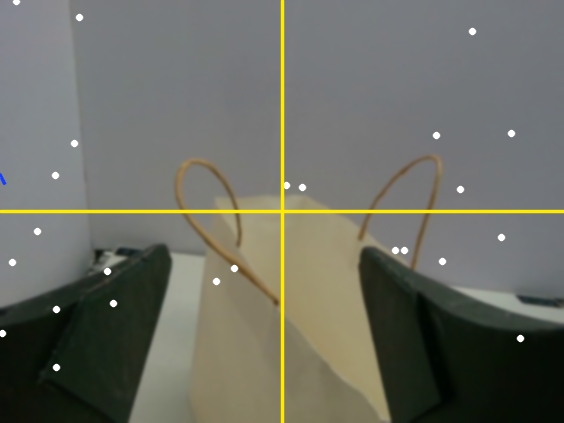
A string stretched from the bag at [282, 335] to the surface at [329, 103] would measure 522 mm.
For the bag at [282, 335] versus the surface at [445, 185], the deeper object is the surface at [445, 185].
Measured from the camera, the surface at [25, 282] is 538 mm away.
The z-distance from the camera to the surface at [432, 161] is 714 mm.
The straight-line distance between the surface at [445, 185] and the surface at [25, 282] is 806 mm.
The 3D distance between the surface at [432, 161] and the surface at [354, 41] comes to 292 mm.
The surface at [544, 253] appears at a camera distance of 836 mm.
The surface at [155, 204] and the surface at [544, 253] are 925 mm apart.
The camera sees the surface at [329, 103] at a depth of 652 mm.
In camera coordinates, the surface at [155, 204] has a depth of 739 mm.
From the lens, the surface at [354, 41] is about 602 mm away.
